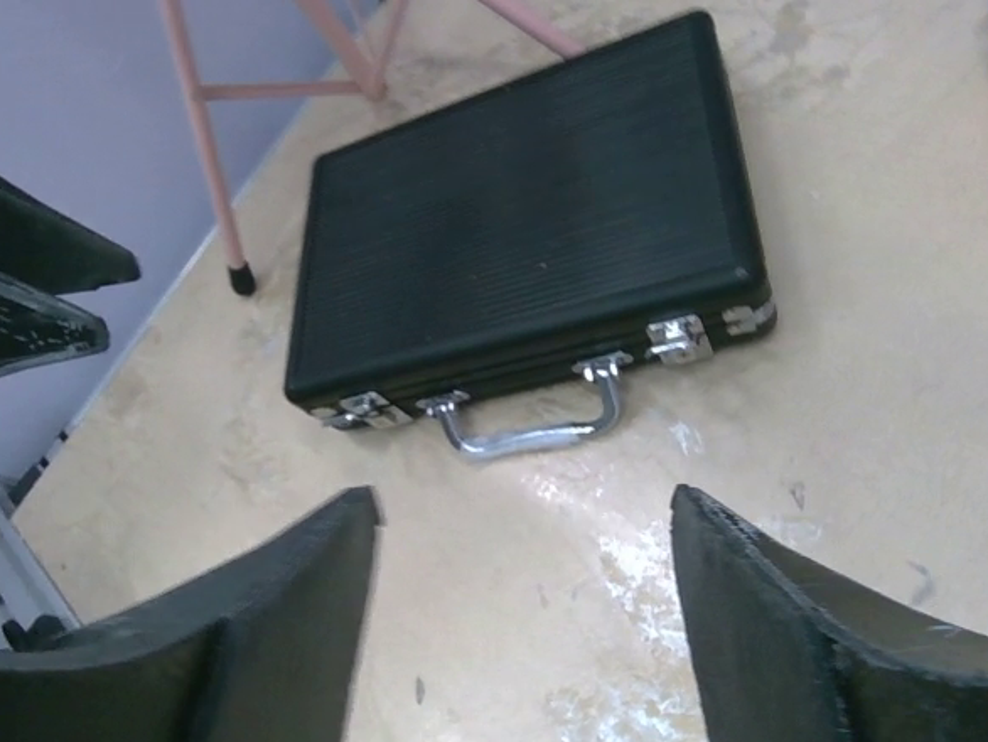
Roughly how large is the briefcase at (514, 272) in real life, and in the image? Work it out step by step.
Real size ~ 29.5 cm
Edges: (289, 359), (747, 184)
Apparent size = sqrt((747 - 289)**2 + (359 - 184)**2) = 490 px
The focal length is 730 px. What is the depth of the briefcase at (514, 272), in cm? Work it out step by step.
Depth = focal length * real size / apparent size = 730 * 29.5 / 490 = 43.9 cm
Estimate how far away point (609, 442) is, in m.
0.430
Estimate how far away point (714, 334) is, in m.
0.398
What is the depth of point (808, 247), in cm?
42.2
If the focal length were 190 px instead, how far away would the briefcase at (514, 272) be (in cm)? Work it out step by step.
Depth = focal length * real size / apparent size = 190 * 29.5 / 490 = 11.4 cm
